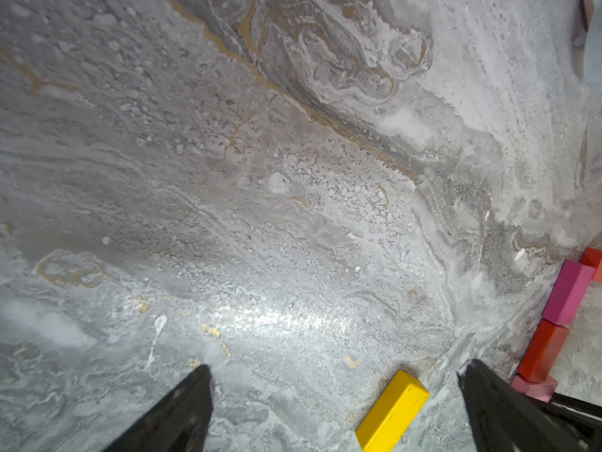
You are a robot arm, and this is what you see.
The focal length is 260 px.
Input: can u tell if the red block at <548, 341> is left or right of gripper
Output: Right.
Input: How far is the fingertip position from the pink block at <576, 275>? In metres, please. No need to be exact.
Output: 0.27 m.
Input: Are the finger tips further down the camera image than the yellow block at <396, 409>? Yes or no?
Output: No.
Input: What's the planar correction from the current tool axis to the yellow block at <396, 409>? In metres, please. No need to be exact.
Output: 0.04 m to the right, 0.11 m down.
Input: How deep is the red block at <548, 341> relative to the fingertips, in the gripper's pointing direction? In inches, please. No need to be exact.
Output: 5 in.
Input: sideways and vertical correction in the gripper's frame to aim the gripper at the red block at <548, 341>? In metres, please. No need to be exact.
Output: 0.21 m to the right, 0.13 m down.
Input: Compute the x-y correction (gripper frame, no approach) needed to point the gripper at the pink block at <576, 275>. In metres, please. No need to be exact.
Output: 0.23 m to the right, 0.06 m down.
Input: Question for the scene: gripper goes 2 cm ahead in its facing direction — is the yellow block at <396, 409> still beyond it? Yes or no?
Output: Yes.
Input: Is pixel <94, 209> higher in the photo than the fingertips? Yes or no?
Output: Yes.
